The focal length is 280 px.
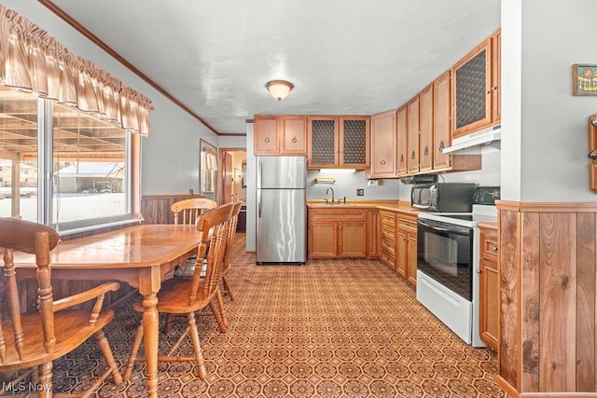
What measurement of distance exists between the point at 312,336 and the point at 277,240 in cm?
220

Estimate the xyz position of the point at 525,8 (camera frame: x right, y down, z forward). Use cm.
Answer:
(115, -97, 143)

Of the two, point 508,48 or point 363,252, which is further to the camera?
point 363,252

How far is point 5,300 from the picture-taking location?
154cm

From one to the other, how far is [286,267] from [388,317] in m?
1.89

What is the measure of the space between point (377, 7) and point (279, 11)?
2.17 ft

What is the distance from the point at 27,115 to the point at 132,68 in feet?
4.19

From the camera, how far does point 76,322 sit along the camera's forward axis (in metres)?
1.31

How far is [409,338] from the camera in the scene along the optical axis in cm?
209

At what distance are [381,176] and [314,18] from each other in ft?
9.38

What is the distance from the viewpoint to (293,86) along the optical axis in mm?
3258

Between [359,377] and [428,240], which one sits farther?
[428,240]

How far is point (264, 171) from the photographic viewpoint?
166 inches

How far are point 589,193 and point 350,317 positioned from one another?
70.1 inches

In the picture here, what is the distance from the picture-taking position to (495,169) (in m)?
2.68

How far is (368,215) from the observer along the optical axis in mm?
4379

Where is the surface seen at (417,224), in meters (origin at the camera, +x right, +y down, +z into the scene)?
(1.21, 0.26, 2.88)

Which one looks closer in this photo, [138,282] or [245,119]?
[138,282]

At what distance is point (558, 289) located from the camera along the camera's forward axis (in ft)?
4.76

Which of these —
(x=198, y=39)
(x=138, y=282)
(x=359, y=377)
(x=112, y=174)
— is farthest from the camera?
(x=112, y=174)

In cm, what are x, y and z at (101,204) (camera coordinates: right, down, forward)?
(-179, 5, 255)

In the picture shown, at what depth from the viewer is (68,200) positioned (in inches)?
83.6

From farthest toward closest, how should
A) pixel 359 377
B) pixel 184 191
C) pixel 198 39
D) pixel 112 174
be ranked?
pixel 184 191 > pixel 112 174 > pixel 198 39 > pixel 359 377
